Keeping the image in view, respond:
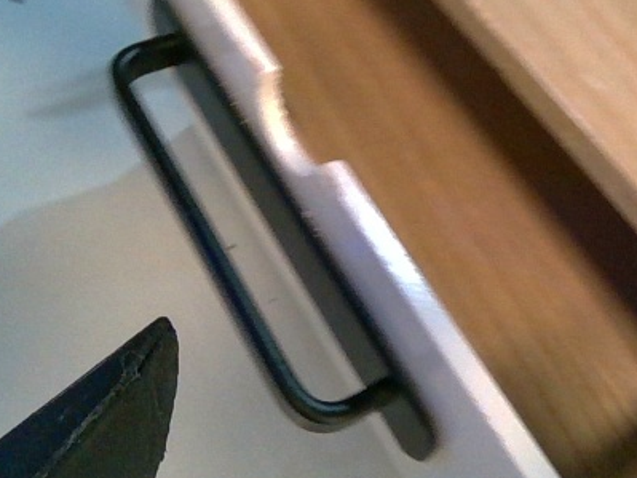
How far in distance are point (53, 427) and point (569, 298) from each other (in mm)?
232

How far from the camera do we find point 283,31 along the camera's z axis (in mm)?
317

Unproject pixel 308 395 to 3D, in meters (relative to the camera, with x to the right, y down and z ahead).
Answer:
(-0.002, 0.046, 0.193)

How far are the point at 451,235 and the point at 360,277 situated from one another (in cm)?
8.6

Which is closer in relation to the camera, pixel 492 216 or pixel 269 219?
pixel 269 219

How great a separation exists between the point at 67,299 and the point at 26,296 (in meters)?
0.02

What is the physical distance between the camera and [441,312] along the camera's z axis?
0.582 feet

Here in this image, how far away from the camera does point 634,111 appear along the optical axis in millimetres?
218

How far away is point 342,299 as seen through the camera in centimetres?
20.4

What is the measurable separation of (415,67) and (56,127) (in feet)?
0.80

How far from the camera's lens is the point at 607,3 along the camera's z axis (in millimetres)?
252

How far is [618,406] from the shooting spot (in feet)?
0.79

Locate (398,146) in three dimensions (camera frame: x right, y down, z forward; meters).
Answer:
(0.037, -0.043, 0.293)

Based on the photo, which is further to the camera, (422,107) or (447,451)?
(422,107)

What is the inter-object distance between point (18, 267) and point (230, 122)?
209 millimetres

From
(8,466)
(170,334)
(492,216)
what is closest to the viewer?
(8,466)

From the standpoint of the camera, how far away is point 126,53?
0.24m

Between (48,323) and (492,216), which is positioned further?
(48,323)

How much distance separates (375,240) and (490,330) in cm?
9.0

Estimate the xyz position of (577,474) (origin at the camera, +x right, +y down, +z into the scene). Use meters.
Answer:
(0.093, 0.085, 0.224)

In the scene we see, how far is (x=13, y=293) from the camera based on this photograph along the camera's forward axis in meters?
0.37

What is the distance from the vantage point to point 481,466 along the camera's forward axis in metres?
0.17

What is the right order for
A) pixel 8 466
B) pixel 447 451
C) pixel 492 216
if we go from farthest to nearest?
pixel 492 216 → pixel 447 451 → pixel 8 466
